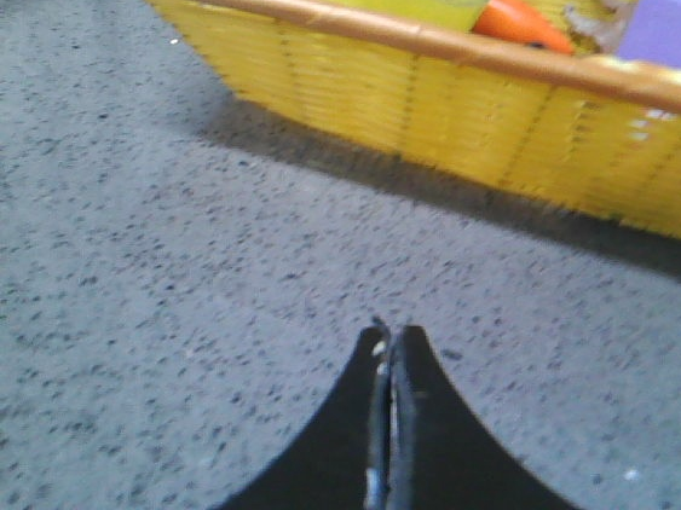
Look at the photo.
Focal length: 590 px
what's the side-to-side gap from the fingers to the yellow basket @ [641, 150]
Answer: right 3.4 in
In the wrist cam view, is the yellow basket up or down from where the gripper points, and by how much?
Answer: up 0.7 in
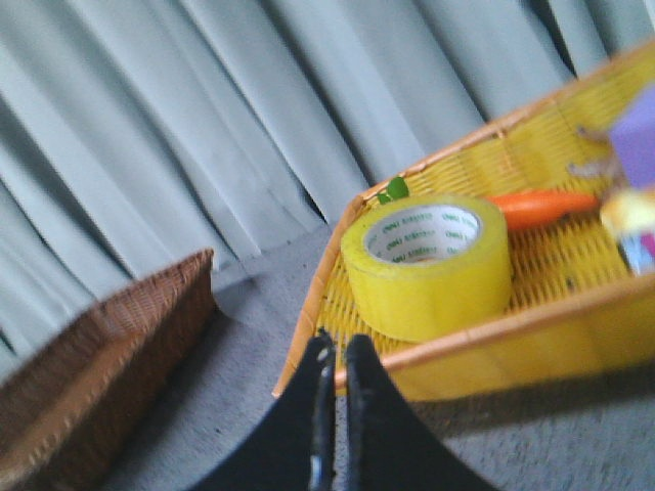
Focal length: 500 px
what's the side-to-side gap from the fingers to the yellow basket @ [578, 317]
Answer: right 4.1 in
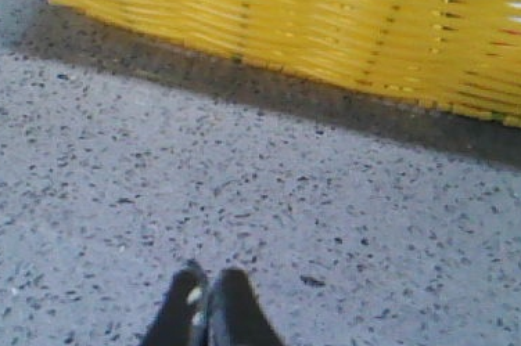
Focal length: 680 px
what's the side-to-side gap from the fingers to the yellow basket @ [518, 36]
Answer: right 3.5 in
